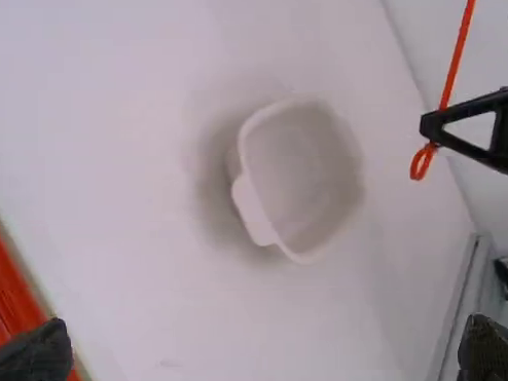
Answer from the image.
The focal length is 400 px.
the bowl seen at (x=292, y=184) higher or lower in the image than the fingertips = higher
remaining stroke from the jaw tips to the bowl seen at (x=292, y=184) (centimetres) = 32.7
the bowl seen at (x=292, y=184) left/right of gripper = right
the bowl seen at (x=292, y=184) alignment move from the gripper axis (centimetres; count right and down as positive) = 2.9, 11.2
